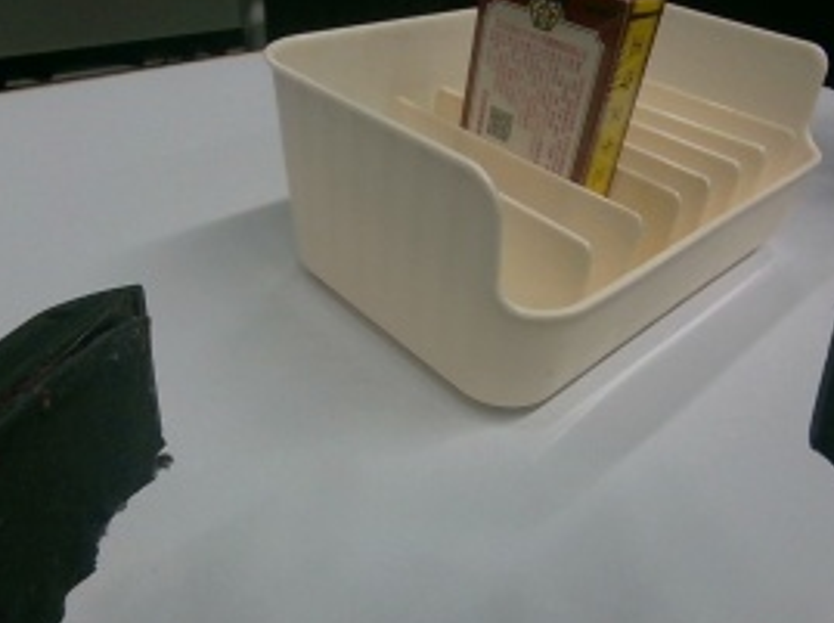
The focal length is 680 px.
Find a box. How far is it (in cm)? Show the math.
Pixel: (556, 66)
Edge pixels: (472, 47), (636, 95)
Span in the image = sqrt((636 - 472)**2 + (95 - 47)**2) = 171 px
True span ~ 6.5 cm
Depth = focal length * true span / span in the image = 680 * 6.5 / 171 = 25.8 cm
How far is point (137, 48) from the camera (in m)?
1.834
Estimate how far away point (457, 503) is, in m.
0.203
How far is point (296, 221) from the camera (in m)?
0.270
